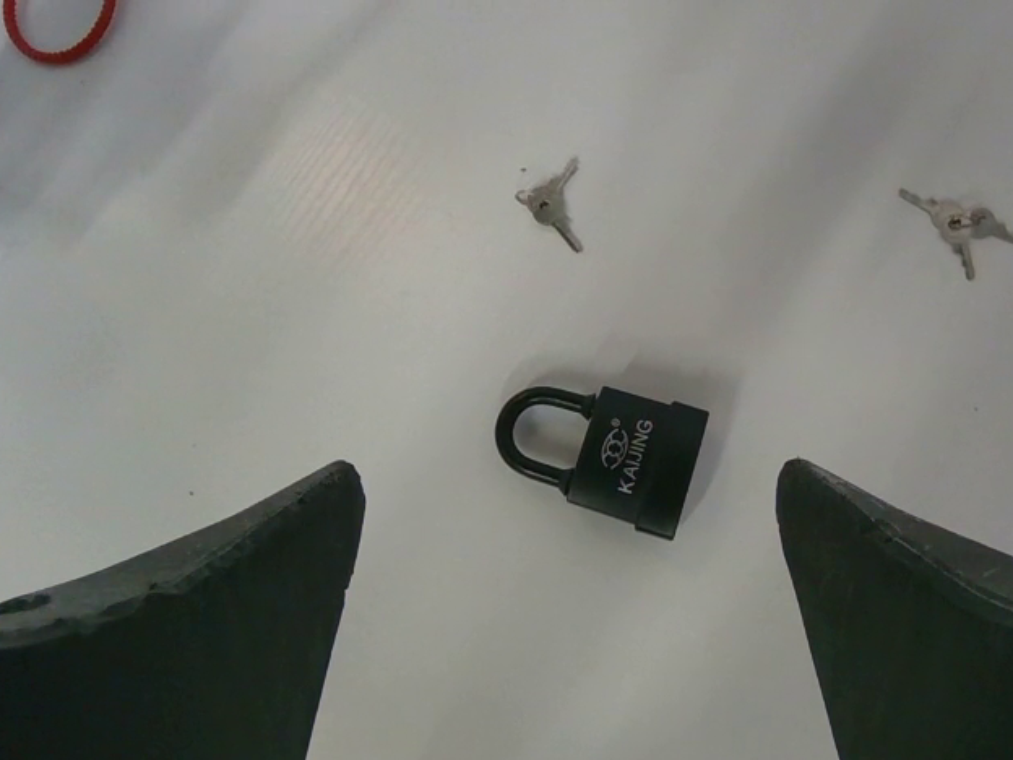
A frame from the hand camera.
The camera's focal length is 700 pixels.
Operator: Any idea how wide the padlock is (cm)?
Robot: 5.2 centimetres
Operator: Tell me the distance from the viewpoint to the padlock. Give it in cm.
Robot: 29.1 centimetres
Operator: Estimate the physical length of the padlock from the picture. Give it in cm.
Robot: 8.9 centimetres
